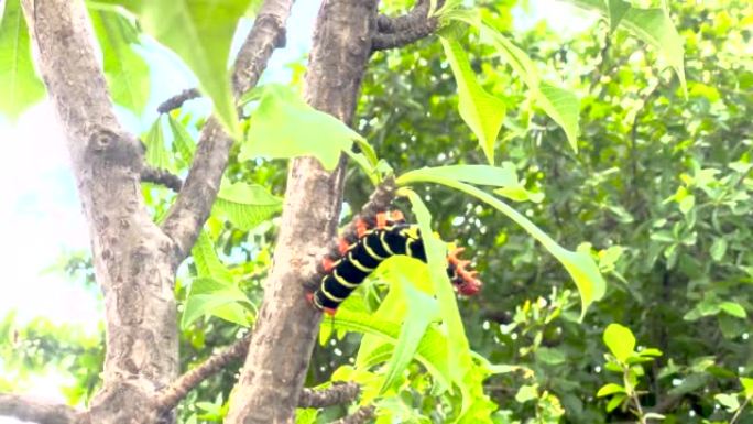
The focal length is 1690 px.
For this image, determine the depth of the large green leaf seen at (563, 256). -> Estimated at 1155 mm.
